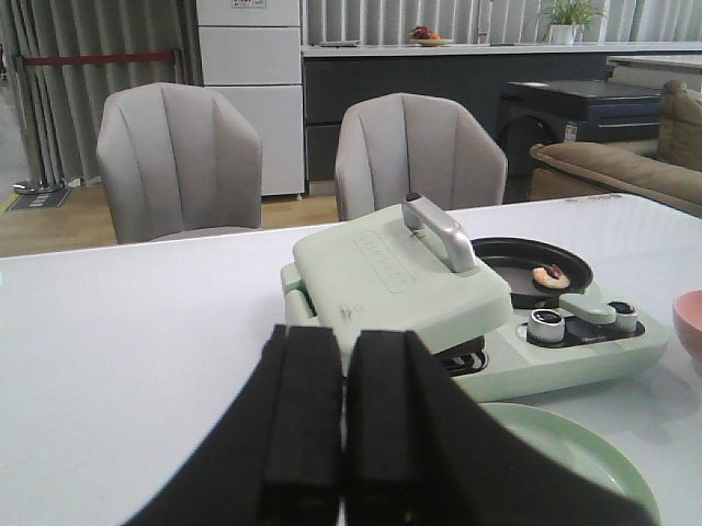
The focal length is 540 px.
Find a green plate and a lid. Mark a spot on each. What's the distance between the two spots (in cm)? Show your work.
Green plate: pixel (562, 438), depth ≈ 47.4 cm
Lid: pixel (374, 273), depth ≈ 53.7 cm
Gap in the image plane ≈ 21.4 cm
Depth gap = 53.7 − 47.4 = 6.3 cm
Total distance = √(gap in the image plane² + depth gap²) = √(21.4² + 6.3²) = 22.3 cm
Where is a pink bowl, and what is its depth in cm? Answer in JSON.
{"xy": [686, 318], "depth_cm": 59.7}
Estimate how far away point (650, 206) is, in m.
1.10
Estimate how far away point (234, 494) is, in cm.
6.5
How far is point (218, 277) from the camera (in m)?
0.79
